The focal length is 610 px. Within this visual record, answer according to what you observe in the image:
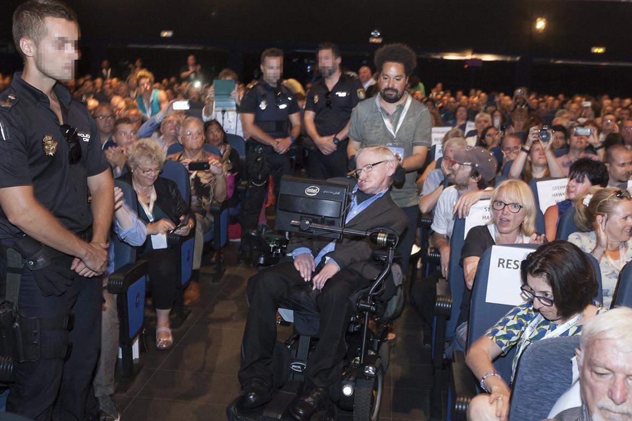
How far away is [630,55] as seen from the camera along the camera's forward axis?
1616 centimetres

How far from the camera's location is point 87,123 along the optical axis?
2294 mm

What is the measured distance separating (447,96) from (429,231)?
928cm

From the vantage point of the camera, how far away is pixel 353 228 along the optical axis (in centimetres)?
296

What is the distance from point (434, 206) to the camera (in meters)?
4.09

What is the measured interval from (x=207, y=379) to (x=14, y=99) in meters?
1.96

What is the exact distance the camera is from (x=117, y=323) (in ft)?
10.2

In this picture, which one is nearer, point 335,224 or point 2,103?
point 2,103

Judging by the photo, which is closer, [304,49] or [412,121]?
[412,121]

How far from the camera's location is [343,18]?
15.2 metres

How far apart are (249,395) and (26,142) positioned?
1.38 metres

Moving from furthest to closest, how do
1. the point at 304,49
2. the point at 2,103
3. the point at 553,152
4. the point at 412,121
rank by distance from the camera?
1. the point at 304,49
2. the point at 553,152
3. the point at 412,121
4. the point at 2,103

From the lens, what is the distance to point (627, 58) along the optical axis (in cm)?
1627

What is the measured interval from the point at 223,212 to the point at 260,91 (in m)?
1.11

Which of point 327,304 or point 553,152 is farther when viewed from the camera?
point 553,152

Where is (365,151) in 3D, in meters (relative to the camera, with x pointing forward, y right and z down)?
(3.08, 0.25, -0.30)

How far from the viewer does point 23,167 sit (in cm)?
200

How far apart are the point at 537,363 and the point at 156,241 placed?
2.67 m

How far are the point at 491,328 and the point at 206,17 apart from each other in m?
14.4

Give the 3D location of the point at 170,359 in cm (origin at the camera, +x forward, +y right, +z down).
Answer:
(366, -87, 89)

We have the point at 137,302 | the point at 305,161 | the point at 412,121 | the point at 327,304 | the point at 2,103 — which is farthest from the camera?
the point at 305,161

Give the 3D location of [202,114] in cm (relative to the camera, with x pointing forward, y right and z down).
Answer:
(667, -123, -104)

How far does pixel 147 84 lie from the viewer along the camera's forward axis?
301 inches
